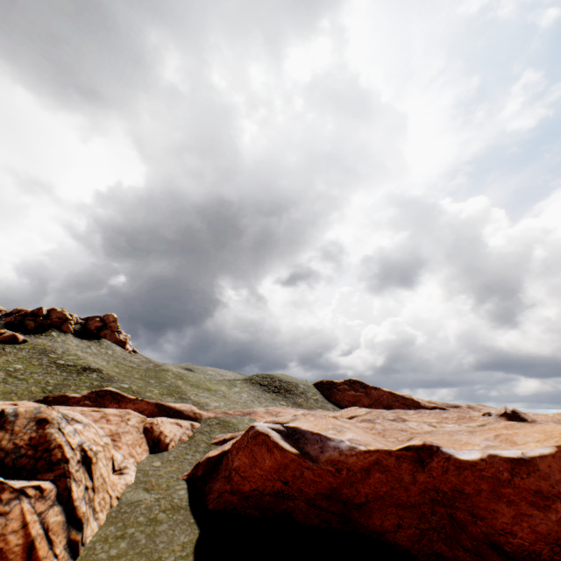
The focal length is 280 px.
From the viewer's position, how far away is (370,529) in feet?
55.9

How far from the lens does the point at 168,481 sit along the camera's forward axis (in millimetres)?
21125

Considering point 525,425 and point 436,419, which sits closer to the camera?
point 525,425

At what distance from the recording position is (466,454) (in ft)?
51.6

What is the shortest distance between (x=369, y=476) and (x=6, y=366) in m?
48.5

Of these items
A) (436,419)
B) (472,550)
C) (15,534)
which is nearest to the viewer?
(15,534)

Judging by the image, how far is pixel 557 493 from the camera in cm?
1415

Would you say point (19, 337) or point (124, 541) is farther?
point (19, 337)

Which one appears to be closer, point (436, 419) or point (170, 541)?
point (170, 541)

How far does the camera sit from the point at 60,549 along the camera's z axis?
42.3 ft

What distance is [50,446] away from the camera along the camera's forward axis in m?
15.2

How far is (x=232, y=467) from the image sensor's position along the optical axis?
19.2 meters

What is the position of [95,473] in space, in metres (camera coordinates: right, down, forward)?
(-11.22, 11.69, 16.97)

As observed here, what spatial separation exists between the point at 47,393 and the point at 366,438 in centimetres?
3777

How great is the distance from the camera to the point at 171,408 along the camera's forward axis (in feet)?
109

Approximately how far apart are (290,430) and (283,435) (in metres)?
0.56

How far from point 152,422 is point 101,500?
1081cm

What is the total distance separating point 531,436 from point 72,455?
90.7 ft

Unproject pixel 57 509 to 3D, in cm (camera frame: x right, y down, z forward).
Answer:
(-1079, 1108, 1356)

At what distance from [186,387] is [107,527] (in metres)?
34.3

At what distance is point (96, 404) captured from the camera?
31625 mm

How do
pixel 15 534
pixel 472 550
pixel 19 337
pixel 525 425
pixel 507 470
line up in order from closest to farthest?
1. pixel 15 534
2. pixel 507 470
3. pixel 472 550
4. pixel 525 425
5. pixel 19 337

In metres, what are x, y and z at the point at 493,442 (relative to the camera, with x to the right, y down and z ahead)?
(13.59, 10.34, 17.94)
